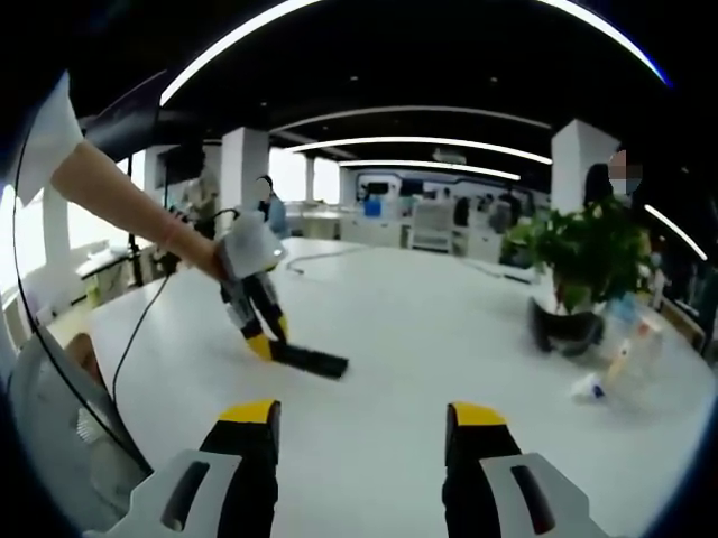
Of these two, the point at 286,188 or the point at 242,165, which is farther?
the point at 286,188

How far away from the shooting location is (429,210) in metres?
2.346

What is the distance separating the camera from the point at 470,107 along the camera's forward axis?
238.5 cm

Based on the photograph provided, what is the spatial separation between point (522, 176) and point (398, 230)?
4074 mm

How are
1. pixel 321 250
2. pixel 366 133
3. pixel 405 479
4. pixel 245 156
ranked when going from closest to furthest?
1. pixel 405 479
2. pixel 321 250
3. pixel 245 156
4. pixel 366 133

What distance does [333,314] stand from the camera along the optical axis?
48.7 cm

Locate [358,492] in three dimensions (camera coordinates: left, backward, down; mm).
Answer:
(1, -156, 184)

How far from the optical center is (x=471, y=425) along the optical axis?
81mm

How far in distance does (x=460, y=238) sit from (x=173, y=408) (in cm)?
270.3

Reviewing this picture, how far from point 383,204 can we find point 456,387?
3.233 m

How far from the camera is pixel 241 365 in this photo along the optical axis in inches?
12.32

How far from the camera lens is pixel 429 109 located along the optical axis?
2.717 m

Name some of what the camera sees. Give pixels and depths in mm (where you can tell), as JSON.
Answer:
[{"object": "plant", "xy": [583, 269]}, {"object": "cable", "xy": [143, 317]}, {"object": "remote", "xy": [311, 359], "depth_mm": 331}, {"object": "table", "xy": [426, 336], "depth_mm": 415}]

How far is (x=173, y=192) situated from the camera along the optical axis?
1327 mm

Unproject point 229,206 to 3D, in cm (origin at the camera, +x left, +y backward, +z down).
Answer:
(212.4, -328.6, -133.6)

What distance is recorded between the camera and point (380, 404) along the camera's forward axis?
0.267 metres

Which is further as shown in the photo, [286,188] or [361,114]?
[286,188]

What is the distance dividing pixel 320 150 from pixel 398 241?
351.7 centimetres
